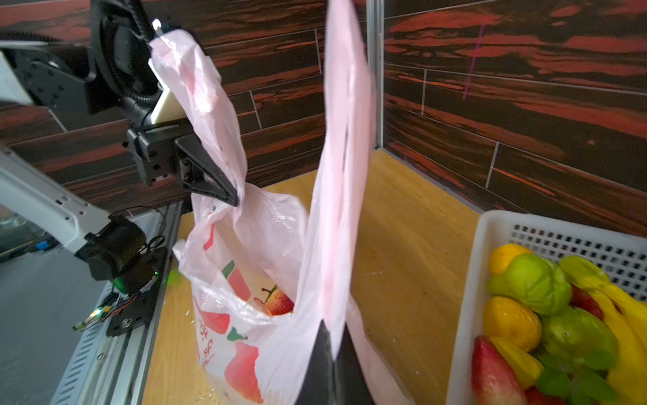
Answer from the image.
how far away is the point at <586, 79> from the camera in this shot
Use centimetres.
About 32.1 cm.
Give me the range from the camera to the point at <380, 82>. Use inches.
About 30.9 in.
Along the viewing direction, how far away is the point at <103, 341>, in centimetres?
About 40.4 cm.
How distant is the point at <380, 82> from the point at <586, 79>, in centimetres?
About 54.7 cm.
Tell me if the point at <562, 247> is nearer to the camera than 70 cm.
Yes.
